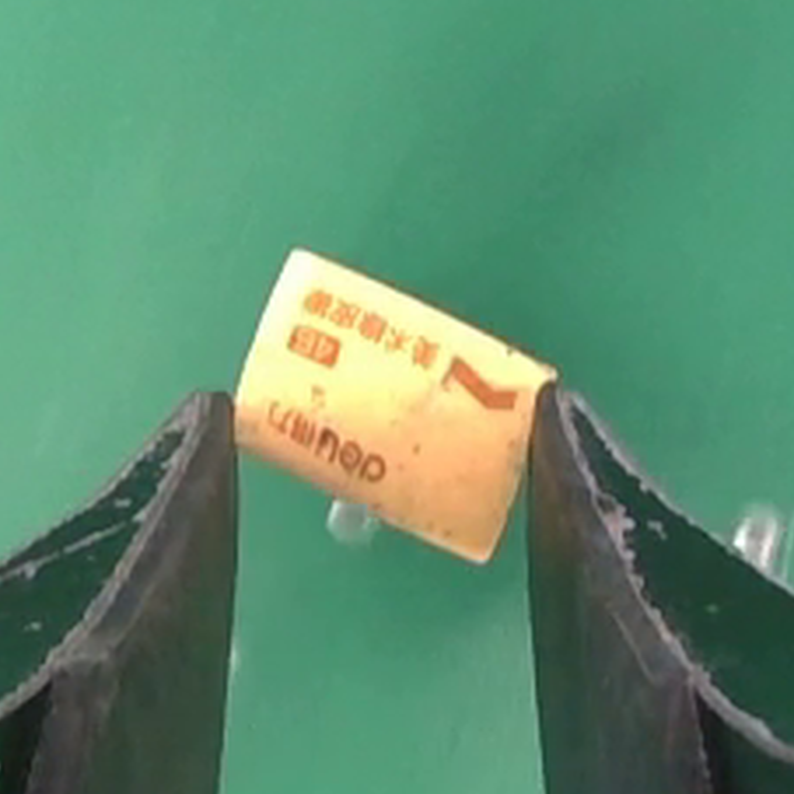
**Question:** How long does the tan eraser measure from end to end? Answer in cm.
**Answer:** Approximately 3.0 cm

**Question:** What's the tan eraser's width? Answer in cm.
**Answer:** Approximately 2.1 cm

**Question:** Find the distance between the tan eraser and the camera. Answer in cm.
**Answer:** Approximately 13.4 cm

